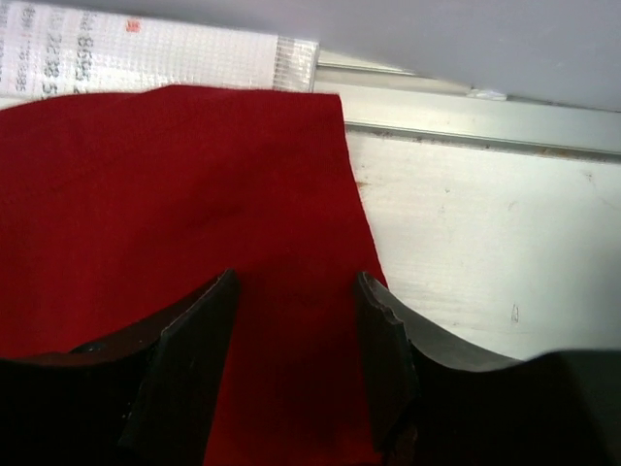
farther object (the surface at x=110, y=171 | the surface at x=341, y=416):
The surface at x=110, y=171.
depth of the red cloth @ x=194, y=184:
153 mm.
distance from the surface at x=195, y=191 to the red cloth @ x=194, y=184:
3 mm.
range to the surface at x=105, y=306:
147 mm.
